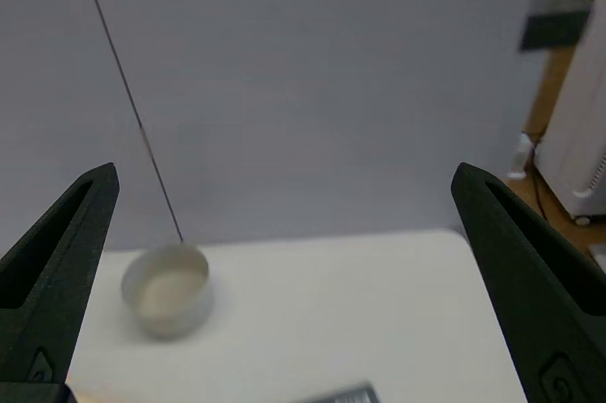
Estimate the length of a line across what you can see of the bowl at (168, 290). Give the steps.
True size ≈ 12.3 cm
Edge pixels: (159, 246), (176, 337)
Size in pixels = √((176 - 159)² + (337 - 246)²) = 93 px
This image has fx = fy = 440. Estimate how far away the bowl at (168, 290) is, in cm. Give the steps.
Distance = focal length × true size / size in pixels = 440 × 12.3 / 93 = 58.2 cm
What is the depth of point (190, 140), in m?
0.520
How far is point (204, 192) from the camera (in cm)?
57.4
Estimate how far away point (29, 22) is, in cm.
42.9
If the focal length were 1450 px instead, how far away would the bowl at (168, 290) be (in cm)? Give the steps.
Distance = focal length × true size / size in pixels = 1450 × 12.3 / 93 = 191.8 cm
